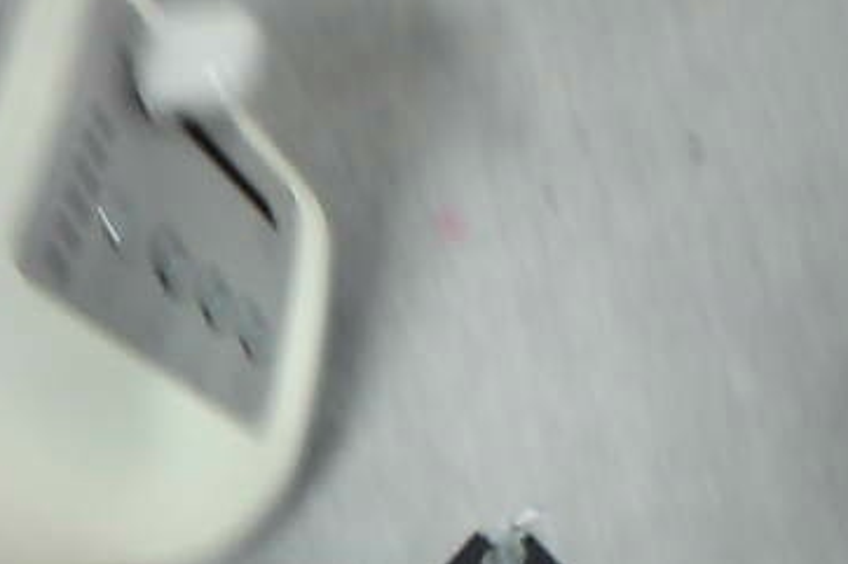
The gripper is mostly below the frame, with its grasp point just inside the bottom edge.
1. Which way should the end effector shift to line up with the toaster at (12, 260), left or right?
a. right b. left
b.
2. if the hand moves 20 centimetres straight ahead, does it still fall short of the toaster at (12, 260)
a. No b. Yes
a.
